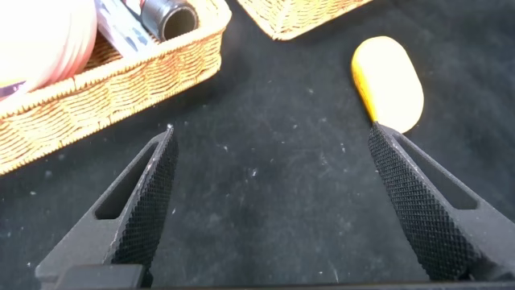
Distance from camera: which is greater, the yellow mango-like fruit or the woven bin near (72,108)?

The yellow mango-like fruit

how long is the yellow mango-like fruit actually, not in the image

Approx. 0.107 metres

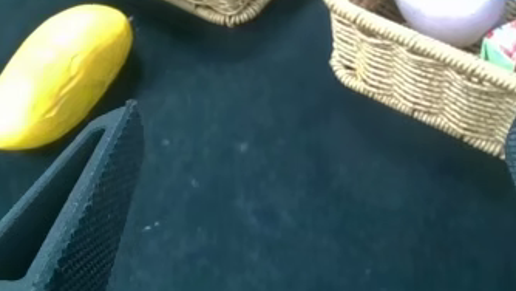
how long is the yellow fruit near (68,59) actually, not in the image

Approx. 0.114 metres

